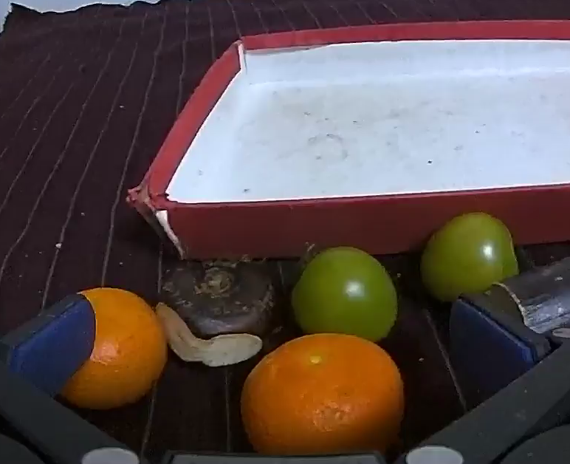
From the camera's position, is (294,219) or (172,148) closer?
(294,219)

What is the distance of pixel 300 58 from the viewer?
35.3cm

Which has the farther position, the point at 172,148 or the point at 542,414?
the point at 172,148

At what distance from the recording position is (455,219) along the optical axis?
18.7cm

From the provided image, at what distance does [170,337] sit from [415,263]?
9.6cm

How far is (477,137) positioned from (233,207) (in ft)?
0.50

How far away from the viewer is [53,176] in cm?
30.1

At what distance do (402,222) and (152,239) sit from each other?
0.11 meters

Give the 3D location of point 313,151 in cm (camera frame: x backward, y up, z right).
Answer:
(-29.0, 4.2, 1.5)

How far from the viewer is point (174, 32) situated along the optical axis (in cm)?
51.2

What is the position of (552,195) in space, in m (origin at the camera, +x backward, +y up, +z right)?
(-0.186, 0.011, 0.098)

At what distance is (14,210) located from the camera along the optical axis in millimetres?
278

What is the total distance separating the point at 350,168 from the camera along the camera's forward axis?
0.895ft

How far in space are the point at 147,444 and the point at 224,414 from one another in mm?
26

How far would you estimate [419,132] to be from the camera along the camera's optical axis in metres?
0.29

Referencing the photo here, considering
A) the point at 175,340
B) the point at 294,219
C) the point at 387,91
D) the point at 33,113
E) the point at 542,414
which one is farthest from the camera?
the point at 33,113

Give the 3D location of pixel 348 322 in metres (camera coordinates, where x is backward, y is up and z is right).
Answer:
(-0.170, -0.028, 0.020)

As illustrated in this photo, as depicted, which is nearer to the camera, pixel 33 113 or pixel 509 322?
pixel 509 322

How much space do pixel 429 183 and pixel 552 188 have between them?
0.08 metres

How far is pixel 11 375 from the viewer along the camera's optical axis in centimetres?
8.2

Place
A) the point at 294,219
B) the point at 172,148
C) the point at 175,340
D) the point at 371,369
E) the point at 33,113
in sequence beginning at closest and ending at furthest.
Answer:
1. the point at 371,369
2. the point at 175,340
3. the point at 294,219
4. the point at 172,148
5. the point at 33,113

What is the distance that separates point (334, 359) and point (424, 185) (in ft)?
0.45

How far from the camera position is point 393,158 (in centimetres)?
27.5
